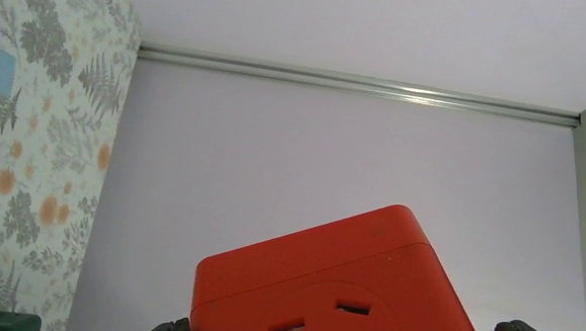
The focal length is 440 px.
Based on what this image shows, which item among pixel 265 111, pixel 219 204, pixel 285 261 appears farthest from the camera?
pixel 265 111

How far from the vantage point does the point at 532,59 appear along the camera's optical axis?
766 millimetres

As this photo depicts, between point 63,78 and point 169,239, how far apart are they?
326 mm

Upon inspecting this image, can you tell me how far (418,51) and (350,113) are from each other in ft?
0.628

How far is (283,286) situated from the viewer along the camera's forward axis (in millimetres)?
96

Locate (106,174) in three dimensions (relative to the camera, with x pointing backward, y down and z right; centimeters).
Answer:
(-84.2, 1.8, -34.1)

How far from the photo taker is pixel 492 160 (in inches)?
35.62

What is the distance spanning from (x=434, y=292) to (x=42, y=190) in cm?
62.4

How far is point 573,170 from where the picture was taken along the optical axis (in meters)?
0.912

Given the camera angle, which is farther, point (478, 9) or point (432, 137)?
point (432, 137)

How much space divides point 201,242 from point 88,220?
0.187 m

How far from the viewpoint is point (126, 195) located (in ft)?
2.730

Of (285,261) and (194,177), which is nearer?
(285,261)

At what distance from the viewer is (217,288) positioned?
3.98 inches

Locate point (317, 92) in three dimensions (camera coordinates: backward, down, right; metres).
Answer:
(-0.929, -0.152, 0.054)

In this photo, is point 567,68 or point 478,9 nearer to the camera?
point 478,9

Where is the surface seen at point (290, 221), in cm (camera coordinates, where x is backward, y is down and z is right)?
(-83.5, 10.6, -0.3)

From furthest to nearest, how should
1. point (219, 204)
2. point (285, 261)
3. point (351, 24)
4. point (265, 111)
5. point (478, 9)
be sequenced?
point (265, 111), point (219, 204), point (351, 24), point (478, 9), point (285, 261)

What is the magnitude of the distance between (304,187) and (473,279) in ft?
1.241

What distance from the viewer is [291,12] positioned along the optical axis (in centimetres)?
75.9

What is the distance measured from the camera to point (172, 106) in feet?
2.950

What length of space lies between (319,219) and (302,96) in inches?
10.29

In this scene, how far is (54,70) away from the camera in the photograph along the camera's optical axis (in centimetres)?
59.3
